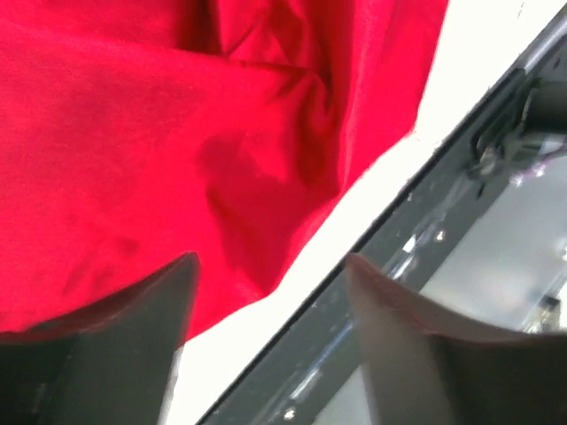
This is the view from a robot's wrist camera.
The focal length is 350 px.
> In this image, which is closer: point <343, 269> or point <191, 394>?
Point <191, 394>
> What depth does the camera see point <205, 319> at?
Approx. 242mm
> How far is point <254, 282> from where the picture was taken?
Approx. 250mm
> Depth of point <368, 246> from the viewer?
Approx. 323mm
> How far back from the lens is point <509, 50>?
Approx. 346mm
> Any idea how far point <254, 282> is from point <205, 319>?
Approx. 42mm
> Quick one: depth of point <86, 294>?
Approx. 189mm
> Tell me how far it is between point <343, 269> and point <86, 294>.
Approx. 205mm
